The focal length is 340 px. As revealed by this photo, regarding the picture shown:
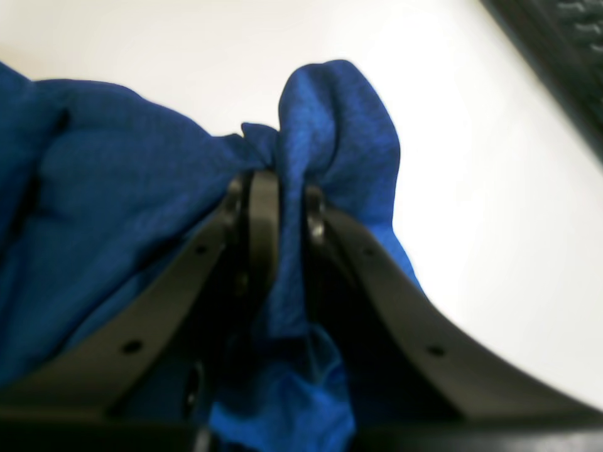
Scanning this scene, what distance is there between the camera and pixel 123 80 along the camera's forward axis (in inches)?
8.48

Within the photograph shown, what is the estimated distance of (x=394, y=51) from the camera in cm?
24.4

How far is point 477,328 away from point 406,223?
0.091 meters

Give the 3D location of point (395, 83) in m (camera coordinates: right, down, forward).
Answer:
(0.065, -0.100, 0.243)

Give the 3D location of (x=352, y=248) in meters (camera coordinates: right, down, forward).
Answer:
(0.012, 0.005, 0.085)

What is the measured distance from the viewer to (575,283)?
0.856 feet

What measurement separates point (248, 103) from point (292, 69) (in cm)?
3.8

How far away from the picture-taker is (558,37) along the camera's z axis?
0.814 feet

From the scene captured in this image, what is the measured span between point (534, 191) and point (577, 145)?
49 mm

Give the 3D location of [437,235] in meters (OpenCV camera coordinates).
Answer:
(0.094, 0.007, 0.246)

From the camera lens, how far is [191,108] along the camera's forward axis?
222 mm

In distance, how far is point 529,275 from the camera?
0.256m

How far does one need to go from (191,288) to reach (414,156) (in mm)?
210

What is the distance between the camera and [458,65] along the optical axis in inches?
9.88

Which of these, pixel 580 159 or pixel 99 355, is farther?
pixel 580 159

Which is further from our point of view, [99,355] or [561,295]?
[561,295]

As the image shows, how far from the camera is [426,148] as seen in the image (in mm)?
246

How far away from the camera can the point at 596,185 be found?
265mm

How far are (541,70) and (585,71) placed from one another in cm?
2.7

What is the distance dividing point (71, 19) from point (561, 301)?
387 millimetres

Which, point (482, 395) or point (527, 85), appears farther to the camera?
point (527, 85)
